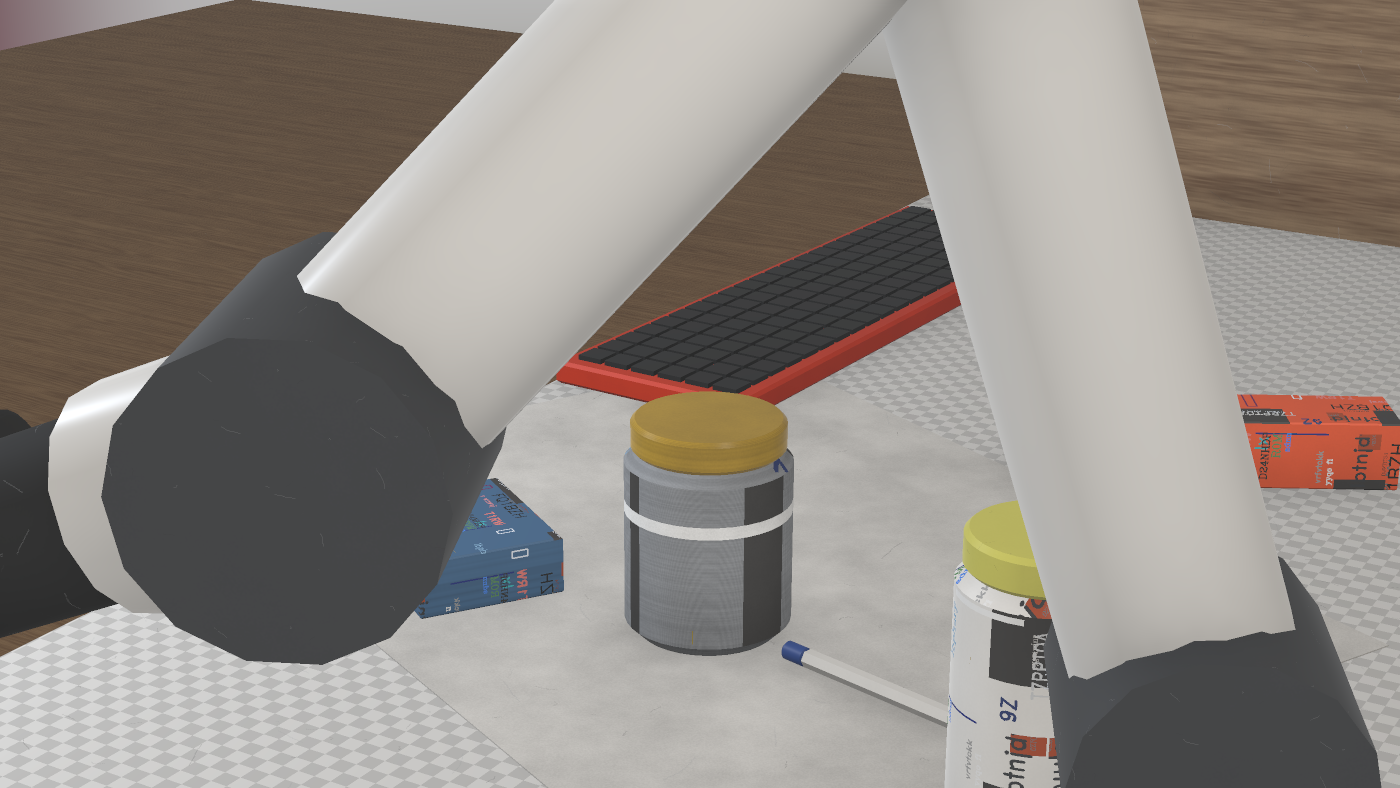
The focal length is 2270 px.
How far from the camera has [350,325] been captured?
0.603 meters

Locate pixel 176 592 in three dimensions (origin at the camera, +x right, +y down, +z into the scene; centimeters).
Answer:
(-14.0, 5.3, 60.9)

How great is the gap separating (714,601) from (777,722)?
6.9 cm

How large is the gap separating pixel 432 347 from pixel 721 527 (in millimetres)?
390

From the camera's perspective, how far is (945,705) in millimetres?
949

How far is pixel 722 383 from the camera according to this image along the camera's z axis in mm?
1302

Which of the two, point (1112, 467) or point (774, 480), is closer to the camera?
point (1112, 467)

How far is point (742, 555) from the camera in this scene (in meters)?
0.990

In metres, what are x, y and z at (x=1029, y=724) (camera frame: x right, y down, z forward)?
(0.117, 0.117, 0.804)

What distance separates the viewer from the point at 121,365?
12.668 feet

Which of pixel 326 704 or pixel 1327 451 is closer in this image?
pixel 326 704

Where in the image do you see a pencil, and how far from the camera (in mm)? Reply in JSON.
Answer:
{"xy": [866, 683], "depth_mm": 972}

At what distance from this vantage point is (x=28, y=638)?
2.865 m

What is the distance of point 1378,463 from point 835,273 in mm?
431

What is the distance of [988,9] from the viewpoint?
61.4 centimetres

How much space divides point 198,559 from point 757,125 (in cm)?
19.0

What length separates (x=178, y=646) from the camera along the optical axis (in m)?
1.018

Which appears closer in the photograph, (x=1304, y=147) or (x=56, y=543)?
(x=56, y=543)
